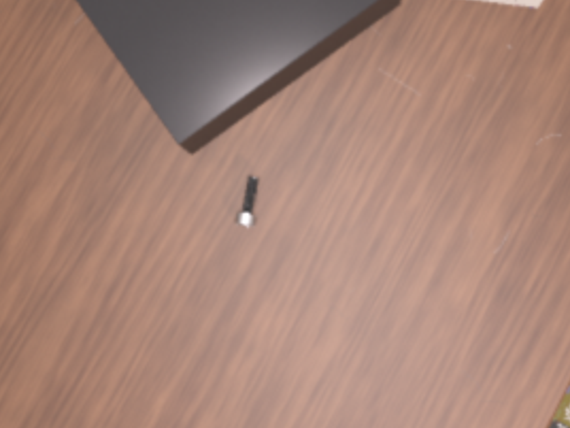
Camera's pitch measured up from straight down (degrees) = 6
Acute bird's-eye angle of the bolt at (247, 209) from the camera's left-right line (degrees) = 80
